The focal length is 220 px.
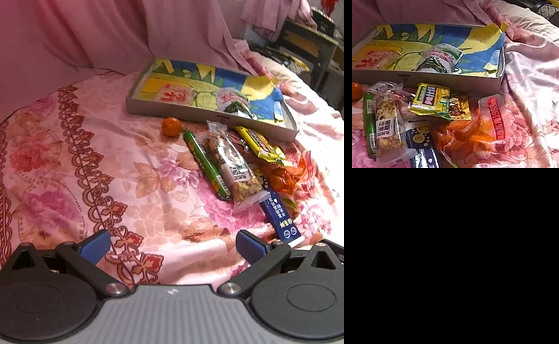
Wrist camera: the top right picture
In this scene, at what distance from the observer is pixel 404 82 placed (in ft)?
1.32

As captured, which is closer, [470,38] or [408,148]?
[408,148]

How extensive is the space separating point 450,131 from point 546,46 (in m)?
0.36

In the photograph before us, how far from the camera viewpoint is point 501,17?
2.127 feet

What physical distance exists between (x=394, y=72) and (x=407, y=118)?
4.65 inches

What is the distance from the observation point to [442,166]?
0.27m

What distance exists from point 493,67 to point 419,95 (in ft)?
0.61

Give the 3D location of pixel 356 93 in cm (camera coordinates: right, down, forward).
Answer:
(-18.1, 1.1, 37.9)

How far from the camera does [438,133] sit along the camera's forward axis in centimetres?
28.8

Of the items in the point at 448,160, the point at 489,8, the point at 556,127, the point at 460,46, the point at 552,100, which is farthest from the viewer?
the point at 489,8

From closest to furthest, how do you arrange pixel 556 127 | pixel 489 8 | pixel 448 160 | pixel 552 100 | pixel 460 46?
pixel 448 160, pixel 556 127, pixel 552 100, pixel 460 46, pixel 489 8

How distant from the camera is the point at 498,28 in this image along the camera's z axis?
570 millimetres

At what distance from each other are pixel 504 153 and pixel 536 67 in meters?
0.27

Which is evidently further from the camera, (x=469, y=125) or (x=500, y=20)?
(x=500, y=20)

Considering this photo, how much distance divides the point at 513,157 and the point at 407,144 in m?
0.15

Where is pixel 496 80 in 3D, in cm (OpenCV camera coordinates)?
(7.0, -0.8, 37.5)

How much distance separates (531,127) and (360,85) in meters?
0.31

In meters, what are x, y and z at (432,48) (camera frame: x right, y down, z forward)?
(-0.051, -0.084, 0.507)

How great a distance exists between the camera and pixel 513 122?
0.35m

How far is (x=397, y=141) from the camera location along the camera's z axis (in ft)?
0.86

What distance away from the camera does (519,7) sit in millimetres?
687

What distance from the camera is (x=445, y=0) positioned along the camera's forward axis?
73.9 cm

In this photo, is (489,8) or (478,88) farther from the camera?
(489,8)
